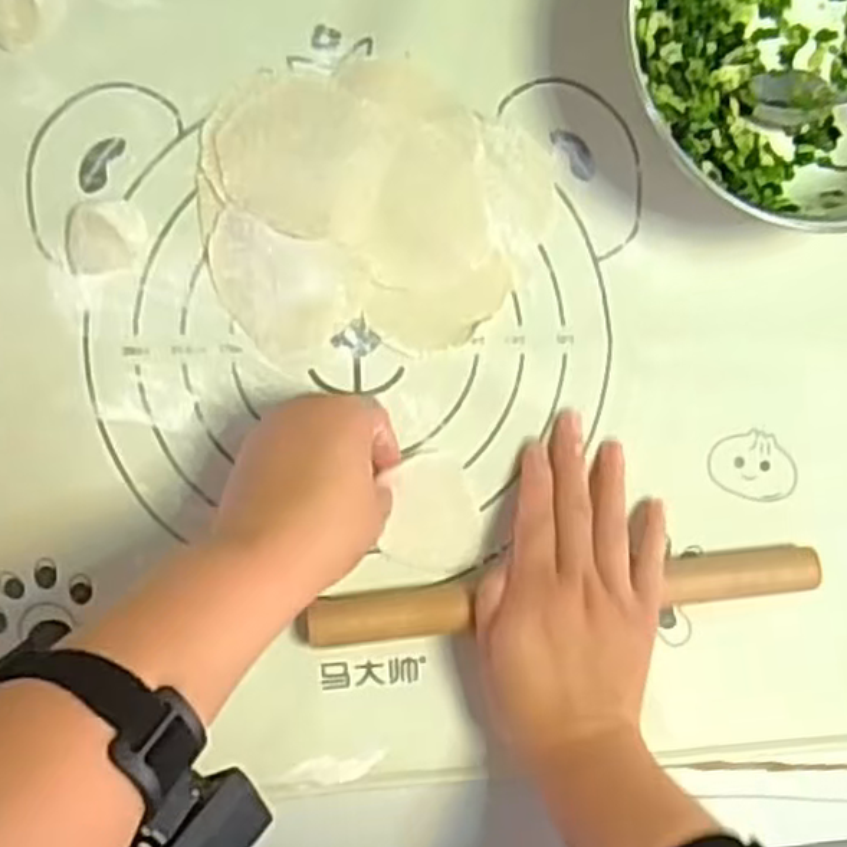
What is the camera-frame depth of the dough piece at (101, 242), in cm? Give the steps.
Edge pixels: (64, 238), (148, 238)
Actual size parallel to the image plane: about 4.4 cm
Size in pixels = 148 - 64 = 84 px
Focal length: about 980 px
Depth = focal length * actual size / size in pixels = 980 * 4.4 / 84 = 51.3 cm
